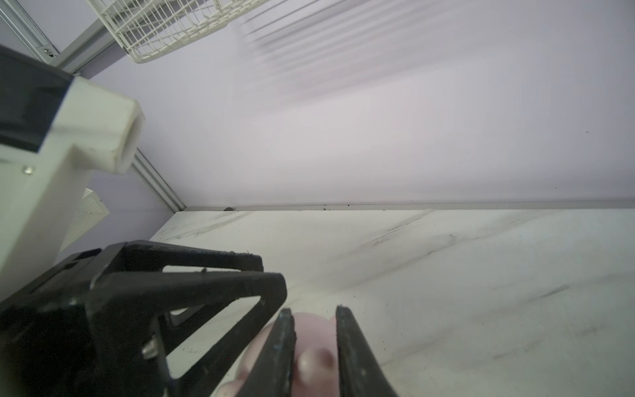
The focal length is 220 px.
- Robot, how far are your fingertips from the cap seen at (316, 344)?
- approximately 0.9 cm
